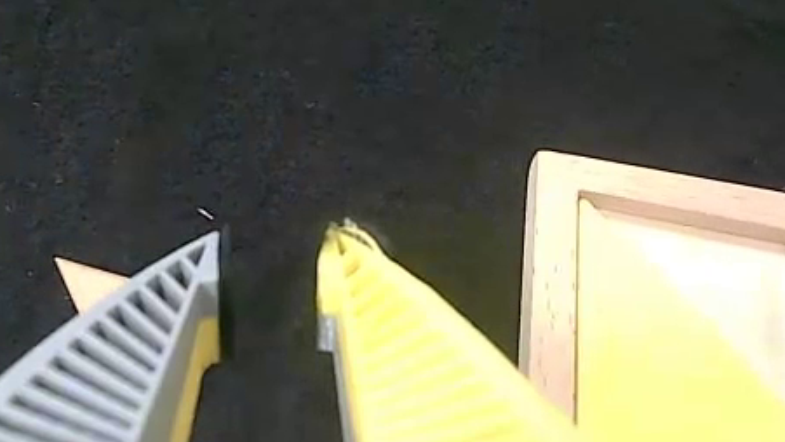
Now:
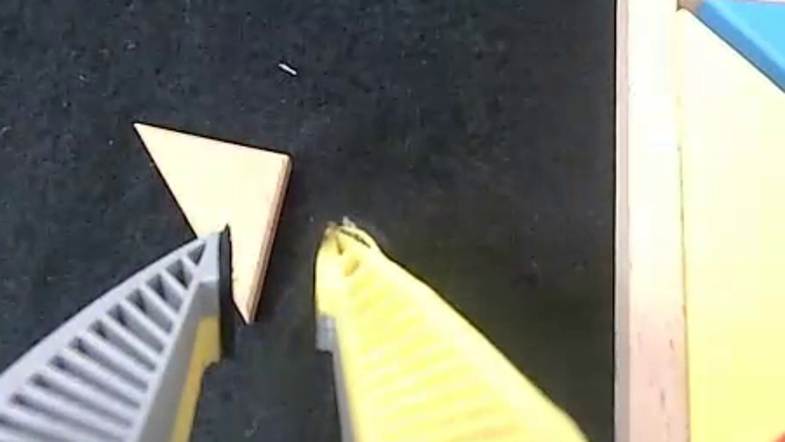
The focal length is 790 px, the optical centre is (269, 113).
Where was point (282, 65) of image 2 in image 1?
[201, 209]
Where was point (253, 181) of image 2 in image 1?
hidden
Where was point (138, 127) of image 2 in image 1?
[58, 261]
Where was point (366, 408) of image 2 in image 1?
on the gripper
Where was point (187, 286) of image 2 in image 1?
on the gripper
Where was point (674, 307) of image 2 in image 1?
out of view
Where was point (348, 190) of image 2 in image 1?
[254, 334]
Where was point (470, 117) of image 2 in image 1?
hidden
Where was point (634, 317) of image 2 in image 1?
out of view
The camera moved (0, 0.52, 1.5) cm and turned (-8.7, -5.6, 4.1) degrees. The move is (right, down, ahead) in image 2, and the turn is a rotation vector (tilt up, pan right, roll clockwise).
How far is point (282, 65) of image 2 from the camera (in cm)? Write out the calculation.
In image 1: (201, 209)
Lens distortion: small
Corrected for the turn = (201, 209) rotated by (8.7, 5.6, -4.1) degrees = (281, 90)
Disparity in y = 90 - 65 = 25 px
Pixels from centre = 90 - 113 = -23 px
Depth = (focal length · move down - pixels from centre · move ahead) / disparity = (790 · 0.52 - (-23) · 1.5) / 25 = (410.8 - (-34.5)) / 25 = 445.3 / 25 = 17.8 cm
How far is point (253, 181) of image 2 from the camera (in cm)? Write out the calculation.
In image 1: hidden, so can't triangulate
Estimated depth ≈ 16.1 cm
